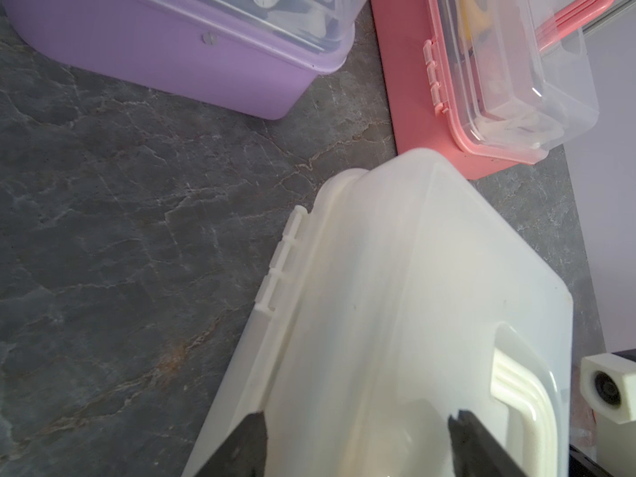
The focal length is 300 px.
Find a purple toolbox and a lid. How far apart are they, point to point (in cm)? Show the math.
Purple toolbox: pixel (238, 54), depth ≈ 15.0 cm
Lid: pixel (515, 91), depth ≈ 21.2 cm
Difference in the image plane ≈ 17.3 cm
Depth difference = 21.2 − 15.0 = 6.2 cm
Total distance = √(difference in the image plane² + depth difference²) = √(17.3² + 6.2²) = 18.4 cm
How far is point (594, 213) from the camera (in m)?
0.57
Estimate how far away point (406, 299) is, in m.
0.10
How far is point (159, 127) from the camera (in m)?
0.17
